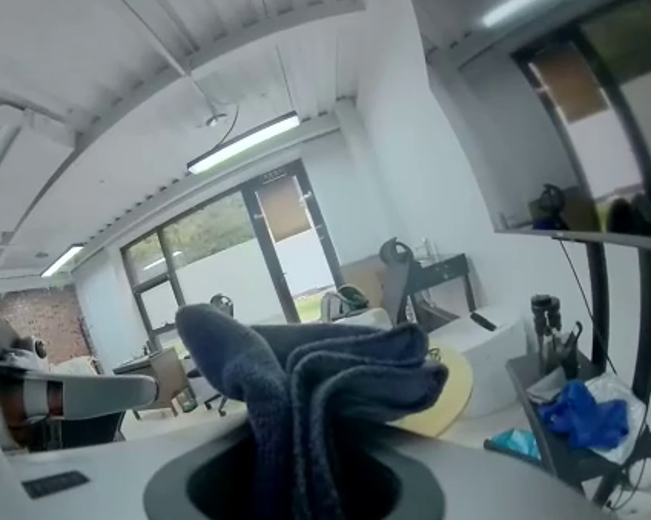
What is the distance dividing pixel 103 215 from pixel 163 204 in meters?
0.967

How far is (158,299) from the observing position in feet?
10.340

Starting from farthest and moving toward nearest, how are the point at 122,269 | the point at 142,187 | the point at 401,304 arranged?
1. the point at 122,269
2. the point at 142,187
3. the point at 401,304

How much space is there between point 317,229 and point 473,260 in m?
2.087

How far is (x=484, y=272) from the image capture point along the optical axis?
135.5cm

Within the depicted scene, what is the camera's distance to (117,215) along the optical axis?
2.669 m

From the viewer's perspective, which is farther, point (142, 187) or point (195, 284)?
point (195, 284)

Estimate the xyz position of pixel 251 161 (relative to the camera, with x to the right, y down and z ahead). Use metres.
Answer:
(-0.939, -1.300, 2.833)

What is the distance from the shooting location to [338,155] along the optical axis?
2.904 meters

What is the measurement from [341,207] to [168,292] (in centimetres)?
294.1

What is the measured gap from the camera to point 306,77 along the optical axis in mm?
2013

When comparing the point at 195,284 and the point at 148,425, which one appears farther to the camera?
the point at 195,284

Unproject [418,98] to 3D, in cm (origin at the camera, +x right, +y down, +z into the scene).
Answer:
(62.9, -107.3, 136.8)

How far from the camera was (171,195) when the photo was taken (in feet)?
9.091

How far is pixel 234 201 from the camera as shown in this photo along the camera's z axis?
315.4cm

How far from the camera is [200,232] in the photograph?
3169 mm

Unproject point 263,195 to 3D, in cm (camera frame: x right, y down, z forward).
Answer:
(-85.1, -91.5, 312.5)

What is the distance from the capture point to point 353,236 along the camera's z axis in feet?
9.398

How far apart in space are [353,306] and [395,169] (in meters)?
1.478

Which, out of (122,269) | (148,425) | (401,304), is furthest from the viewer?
(122,269)

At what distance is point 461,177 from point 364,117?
1590mm

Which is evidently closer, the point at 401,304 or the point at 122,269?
the point at 401,304

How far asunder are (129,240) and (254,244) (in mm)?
2225
